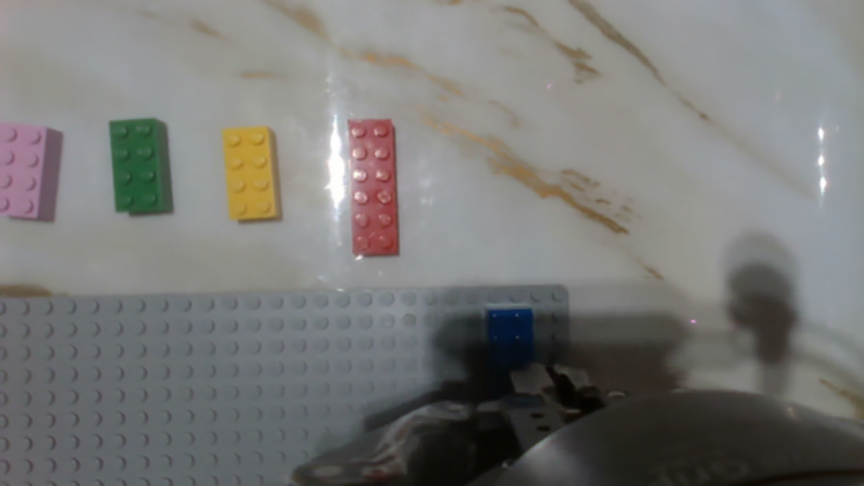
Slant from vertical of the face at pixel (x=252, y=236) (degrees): 90 deg
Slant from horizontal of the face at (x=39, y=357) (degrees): 2 deg
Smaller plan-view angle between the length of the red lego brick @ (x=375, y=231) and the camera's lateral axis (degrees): 88 deg
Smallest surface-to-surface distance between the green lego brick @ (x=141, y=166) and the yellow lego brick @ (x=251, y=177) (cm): 2.0 centimeters
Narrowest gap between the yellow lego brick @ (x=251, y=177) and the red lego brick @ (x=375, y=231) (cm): 2.5 centimeters
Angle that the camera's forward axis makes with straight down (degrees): 2 deg
